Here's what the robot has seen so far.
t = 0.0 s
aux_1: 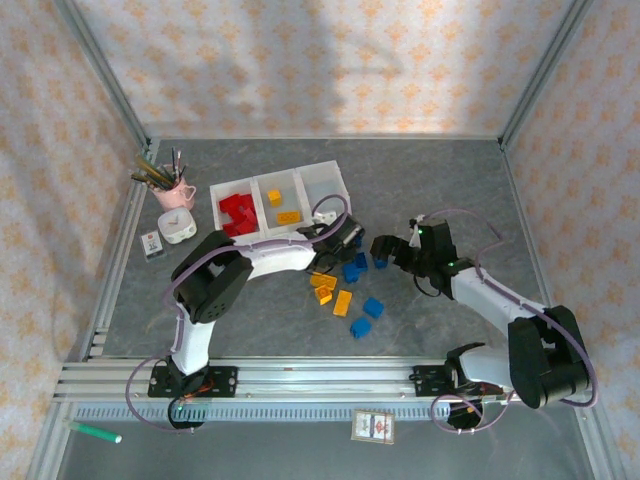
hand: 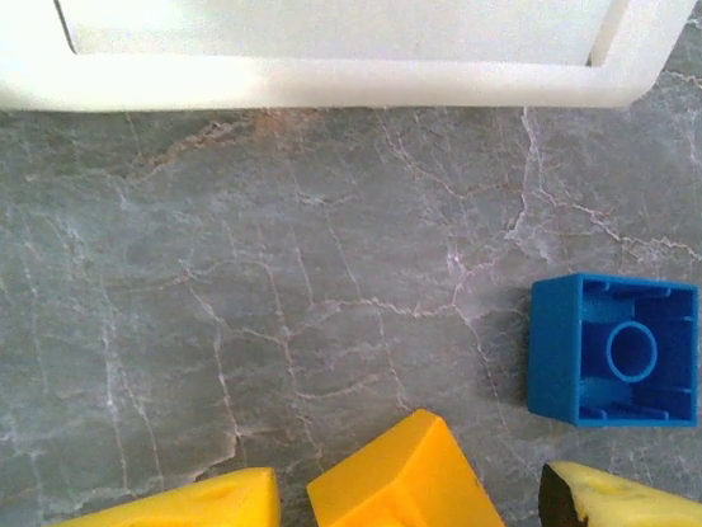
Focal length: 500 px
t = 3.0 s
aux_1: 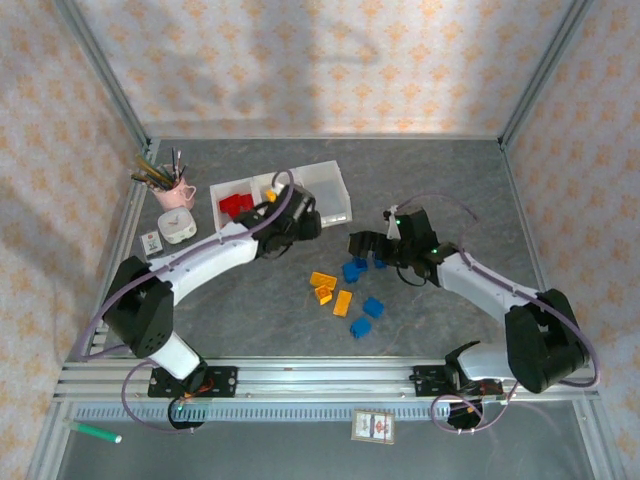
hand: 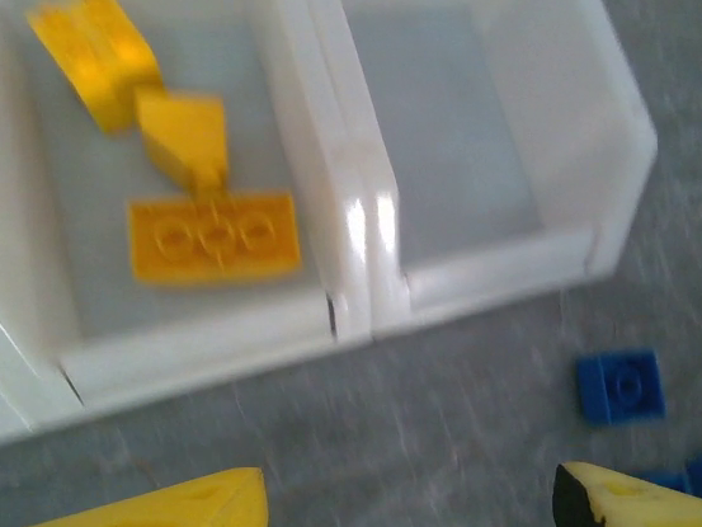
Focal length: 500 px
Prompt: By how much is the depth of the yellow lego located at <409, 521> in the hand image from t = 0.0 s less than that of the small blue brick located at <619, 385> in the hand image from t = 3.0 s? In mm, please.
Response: 147

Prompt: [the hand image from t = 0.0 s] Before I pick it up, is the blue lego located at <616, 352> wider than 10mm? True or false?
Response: true

